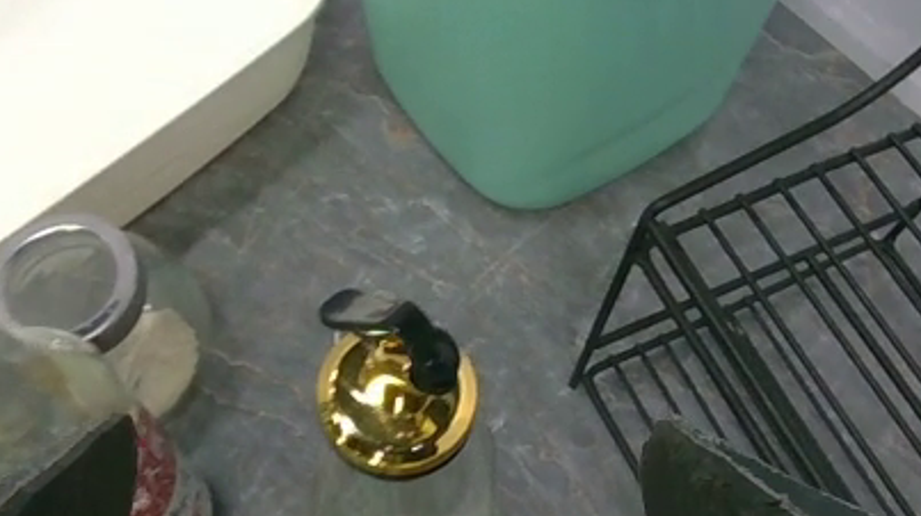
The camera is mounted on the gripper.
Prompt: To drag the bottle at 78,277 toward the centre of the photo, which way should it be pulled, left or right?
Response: right

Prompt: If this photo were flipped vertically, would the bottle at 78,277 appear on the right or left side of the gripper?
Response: left

